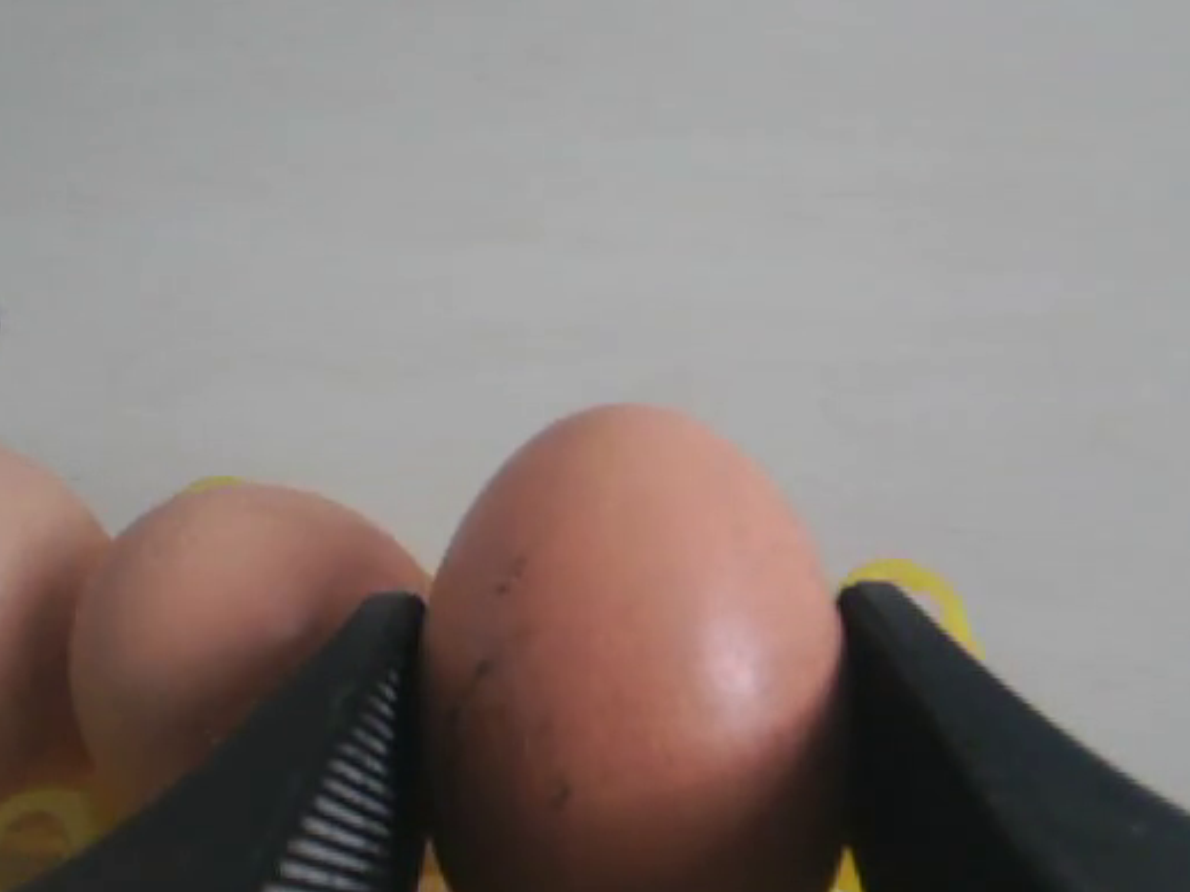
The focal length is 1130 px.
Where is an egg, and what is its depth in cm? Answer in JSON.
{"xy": [635, 746], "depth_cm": 8.6}
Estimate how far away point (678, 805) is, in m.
0.086
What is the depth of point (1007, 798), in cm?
7.7
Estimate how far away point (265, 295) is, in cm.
25.8
